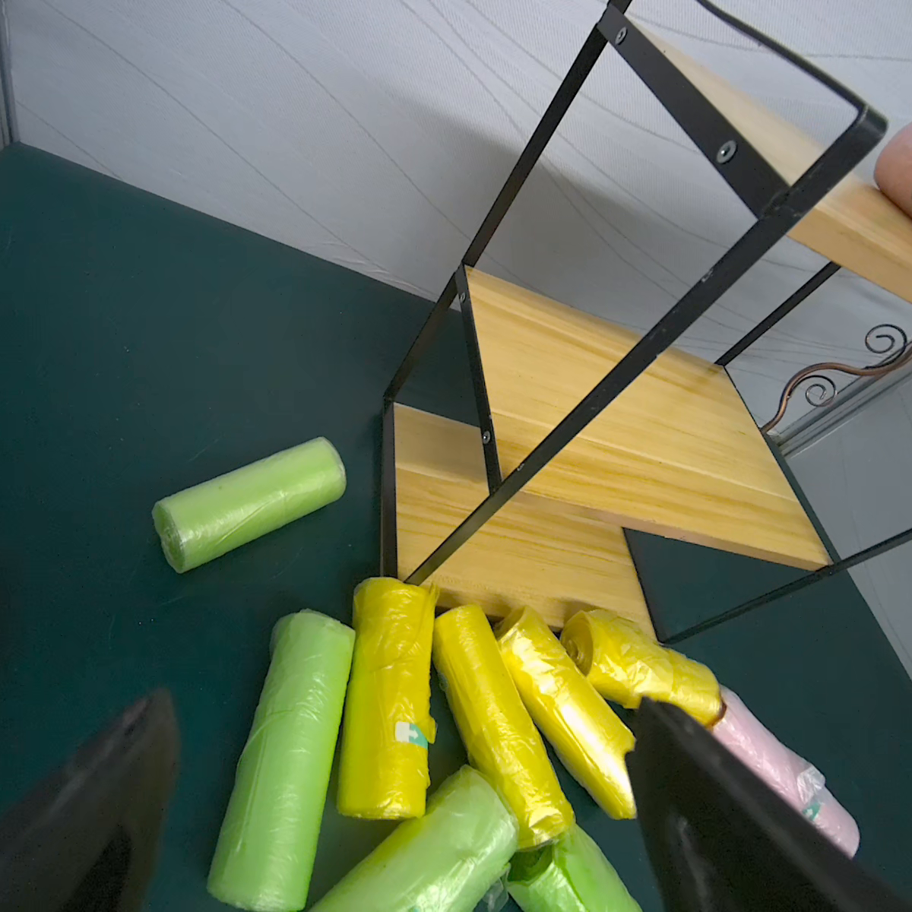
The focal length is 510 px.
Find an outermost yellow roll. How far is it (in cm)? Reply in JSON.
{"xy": [385, 714], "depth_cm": 31.4}
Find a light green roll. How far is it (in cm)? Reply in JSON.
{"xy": [284, 767], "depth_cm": 28.2}
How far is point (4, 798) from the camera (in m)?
0.261
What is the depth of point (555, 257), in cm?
65.0
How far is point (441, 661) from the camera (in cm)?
36.9
